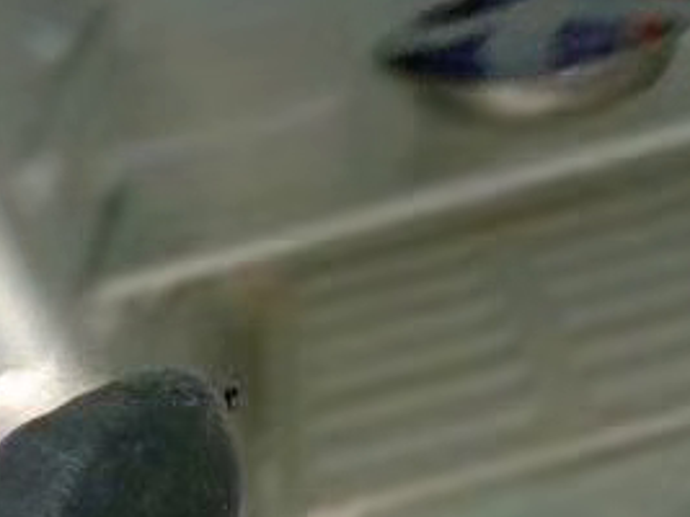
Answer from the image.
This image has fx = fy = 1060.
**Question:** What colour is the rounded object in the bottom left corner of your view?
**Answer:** It is dark grey.

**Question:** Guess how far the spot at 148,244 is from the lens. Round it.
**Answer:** Approx. 0.46 m.

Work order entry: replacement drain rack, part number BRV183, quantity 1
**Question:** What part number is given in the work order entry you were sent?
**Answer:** BRV183

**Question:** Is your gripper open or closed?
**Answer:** Can't tell from this view

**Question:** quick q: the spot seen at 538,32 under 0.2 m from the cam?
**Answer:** No.

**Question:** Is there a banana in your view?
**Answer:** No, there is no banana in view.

